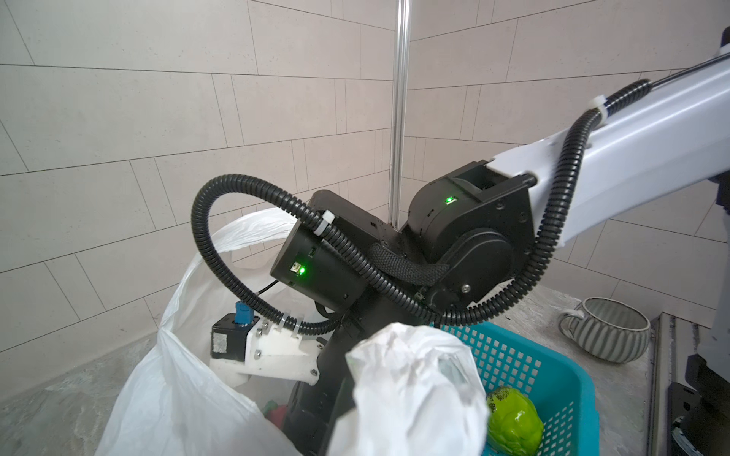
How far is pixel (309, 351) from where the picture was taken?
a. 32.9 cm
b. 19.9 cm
b
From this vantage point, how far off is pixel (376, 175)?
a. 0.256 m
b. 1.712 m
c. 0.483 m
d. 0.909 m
d
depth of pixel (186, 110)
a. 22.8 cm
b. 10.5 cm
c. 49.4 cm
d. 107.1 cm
c
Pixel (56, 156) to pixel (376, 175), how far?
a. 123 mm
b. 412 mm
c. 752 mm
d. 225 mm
c
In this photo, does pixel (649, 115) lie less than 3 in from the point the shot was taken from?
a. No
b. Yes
a
